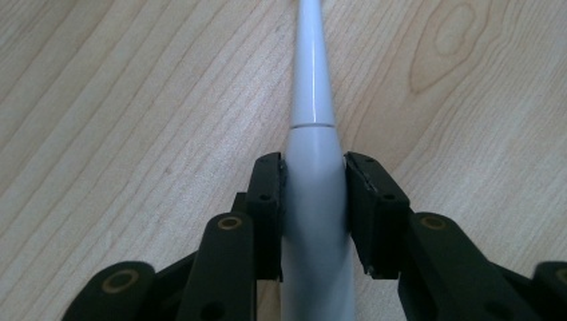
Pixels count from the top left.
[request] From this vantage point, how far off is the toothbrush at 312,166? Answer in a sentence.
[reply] The range from the camera to the toothbrush at 312,166 is 8.6 centimetres.
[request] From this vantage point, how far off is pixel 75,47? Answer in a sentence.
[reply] The range from the camera to pixel 75,47 is 11.1 centimetres.
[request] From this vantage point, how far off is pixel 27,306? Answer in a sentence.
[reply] The range from the camera to pixel 27,306 is 10.7 centimetres.
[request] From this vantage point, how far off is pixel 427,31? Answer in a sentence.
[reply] The range from the camera to pixel 427,31 is 11.7 centimetres.
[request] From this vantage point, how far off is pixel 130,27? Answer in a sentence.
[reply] The range from the camera to pixel 130,27 is 11.2 centimetres.
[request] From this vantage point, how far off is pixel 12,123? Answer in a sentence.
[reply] The range from the camera to pixel 12,123 is 10.9 centimetres.
